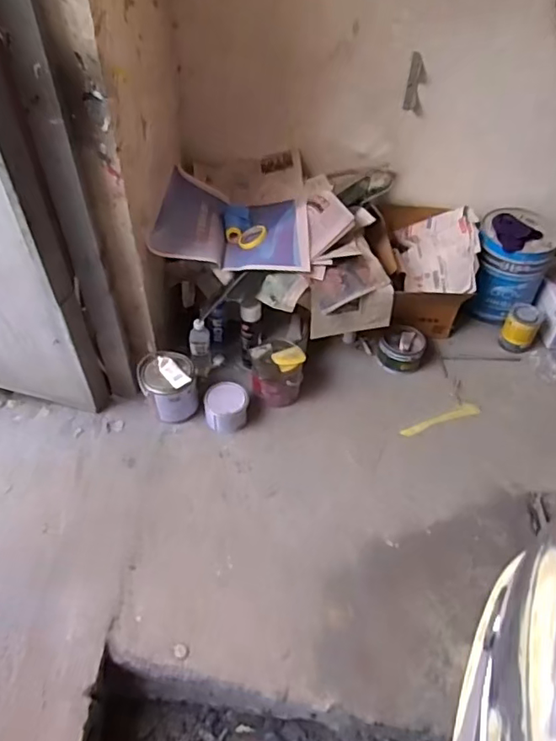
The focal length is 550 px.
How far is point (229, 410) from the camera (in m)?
1.68
